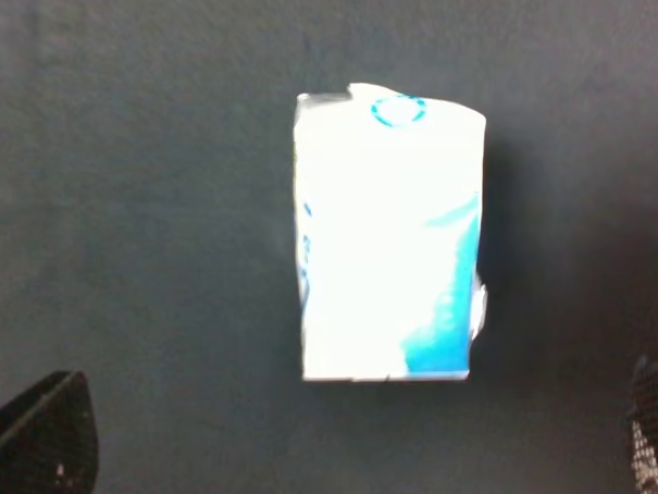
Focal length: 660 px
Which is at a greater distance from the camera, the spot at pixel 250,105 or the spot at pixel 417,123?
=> It would be the spot at pixel 250,105.
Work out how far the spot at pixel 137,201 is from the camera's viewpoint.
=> Roughly 0.256 meters.
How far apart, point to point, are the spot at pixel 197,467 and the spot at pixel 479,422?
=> That's roughly 0.122 meters.
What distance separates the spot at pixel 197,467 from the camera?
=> Depth: 0.285 meters.
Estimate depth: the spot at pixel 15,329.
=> About 0.267 meters from the camera.
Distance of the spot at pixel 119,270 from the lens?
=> Around 0.262 meters.
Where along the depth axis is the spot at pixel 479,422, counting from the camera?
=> Roughly 0.283 meters from the viewpoint.
